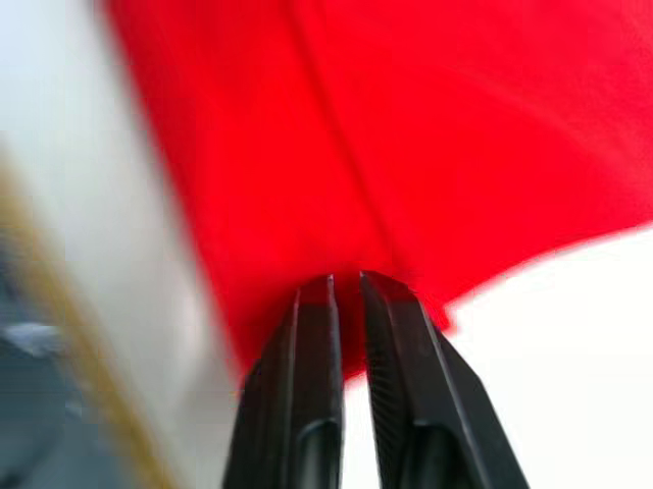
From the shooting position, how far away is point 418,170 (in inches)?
4.24

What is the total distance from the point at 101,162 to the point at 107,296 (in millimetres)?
31

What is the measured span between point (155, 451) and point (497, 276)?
0.308 feet

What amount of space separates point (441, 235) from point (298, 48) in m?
0.060

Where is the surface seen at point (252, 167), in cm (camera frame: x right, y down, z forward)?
(-1.8, -1.8, 9.8)

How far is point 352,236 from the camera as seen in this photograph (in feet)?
0.322

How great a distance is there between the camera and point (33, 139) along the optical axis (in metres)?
0.088

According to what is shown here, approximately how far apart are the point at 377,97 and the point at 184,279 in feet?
0.223

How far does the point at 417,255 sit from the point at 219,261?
4.9 centimetres

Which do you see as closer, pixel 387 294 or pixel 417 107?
pixel 387 294

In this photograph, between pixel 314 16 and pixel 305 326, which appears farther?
pixel 314 16

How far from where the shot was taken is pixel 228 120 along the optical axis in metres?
0.096

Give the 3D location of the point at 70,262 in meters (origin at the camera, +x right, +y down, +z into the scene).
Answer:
(-0.056, 0.005, 0.087)

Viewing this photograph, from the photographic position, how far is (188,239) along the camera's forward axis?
91 millimetres

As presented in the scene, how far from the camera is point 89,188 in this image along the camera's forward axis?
0.295ft

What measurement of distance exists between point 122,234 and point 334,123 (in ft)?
0.189

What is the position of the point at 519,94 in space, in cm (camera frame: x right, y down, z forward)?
(6.1, -4.7, 12.6)

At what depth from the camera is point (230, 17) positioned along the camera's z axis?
9.8 centimetres

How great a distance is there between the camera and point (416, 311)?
0.240 feet

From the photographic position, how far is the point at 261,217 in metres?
0.096
